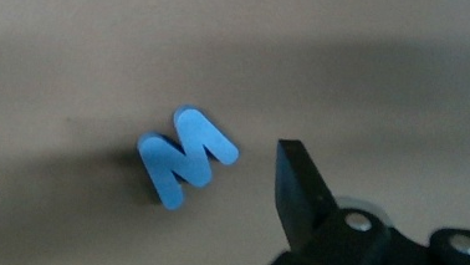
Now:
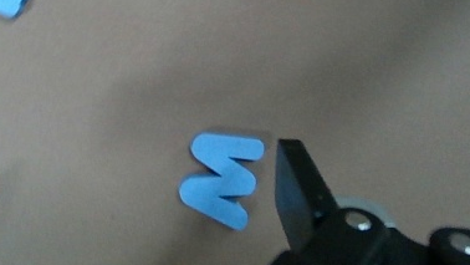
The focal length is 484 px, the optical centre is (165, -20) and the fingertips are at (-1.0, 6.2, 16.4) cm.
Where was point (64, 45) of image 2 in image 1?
out of view
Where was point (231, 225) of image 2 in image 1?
[163, 200]
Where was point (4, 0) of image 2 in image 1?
out of view
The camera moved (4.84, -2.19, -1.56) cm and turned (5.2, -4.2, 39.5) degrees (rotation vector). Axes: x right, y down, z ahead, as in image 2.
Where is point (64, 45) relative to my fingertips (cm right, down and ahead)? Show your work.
Match in image 1: out of view, so can't triangulate
Estimated depth ~ 22.5 cm
Right of the camera = (x - centre x) * depth / focal length = (64 - 165) * 22.5 / 484 = -4.7 cm
Down from the camera = (y - centre y) * depth / focal length = (45 - (-20)) * 22.5 / 484 = 3.0 cm
From the fingertips = (right, down, depth) - fingertips = (-4.7, 3.0, 22.5) - (-1.0, 6.2, 16.4) = (-3.7, -3.2, 6.1) cm
If I closed now, would that point be between the fingertips? no
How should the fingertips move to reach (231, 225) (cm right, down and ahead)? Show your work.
Match in image 1: (163, 200)
Lens distortion: small
Corrected for the turn = (163, 200) rotated by (-5.2, 4.2, -39.5) degrees = (360, 191)
Shift in x = 360 - 231 = 129 px
Pixels from centre = 360 - 165 = 195 px
Depth = (focal length * move right - pixels from centre * move ahead) / shift = (484 * 4.84 - 195 * (-1.56)) / 129 = (2342.56 - (-304.2)) / 129 = 2646.76 / 129 = 20.5 cm
Right of the camera = (x - centre x) * depth / focal length = (231 - 165) * 20.5 / 484 = 2.8 cm
Down from the camera = (y - centre y) * depth / focal length = (225 - (-20)) * 20.5 / 484 = 10.4 cm
From the fingertips = (right, down, depth) - fingertips = (2.8, 10.4, 20.5) - (-1.0, 6.2, 16.4) = (3.8, 4.2, 4.1) cm
If I closed now, would that point be between the fingertips? no
